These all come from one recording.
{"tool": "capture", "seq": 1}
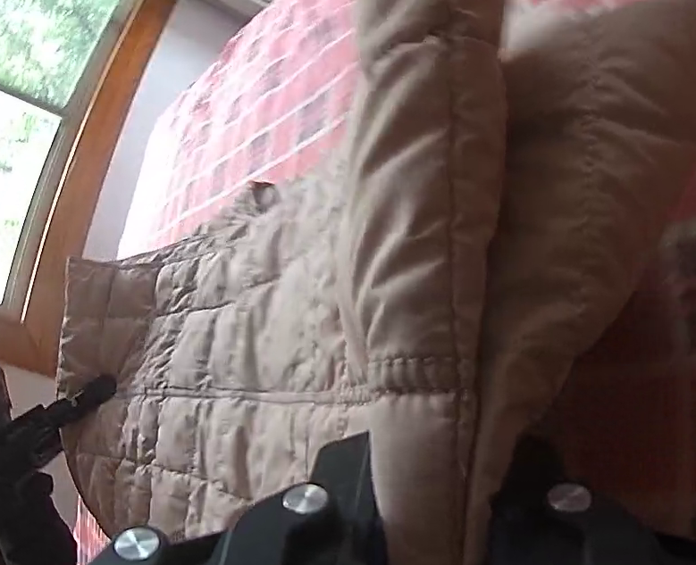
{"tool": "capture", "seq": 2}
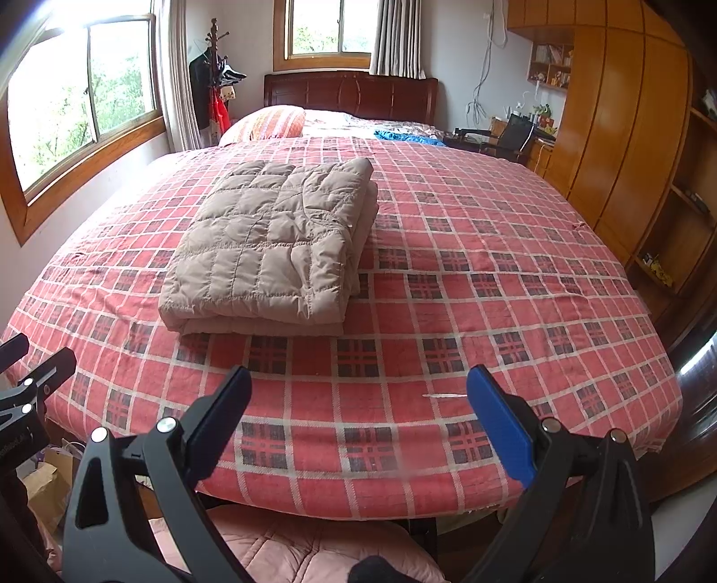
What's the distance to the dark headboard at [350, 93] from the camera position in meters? 2.242
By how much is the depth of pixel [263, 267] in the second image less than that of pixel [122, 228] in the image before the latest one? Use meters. 1.395
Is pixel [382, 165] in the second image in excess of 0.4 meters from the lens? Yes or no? Yes.
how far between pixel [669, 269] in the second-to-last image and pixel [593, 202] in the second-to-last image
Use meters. 0.110
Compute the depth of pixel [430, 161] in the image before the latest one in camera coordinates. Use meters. 0.089
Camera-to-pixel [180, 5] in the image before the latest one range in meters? 1.837
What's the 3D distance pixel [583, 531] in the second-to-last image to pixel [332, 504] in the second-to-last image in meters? 0.039
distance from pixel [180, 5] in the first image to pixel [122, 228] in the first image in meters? 0.885
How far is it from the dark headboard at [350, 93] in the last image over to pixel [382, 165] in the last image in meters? 2.332
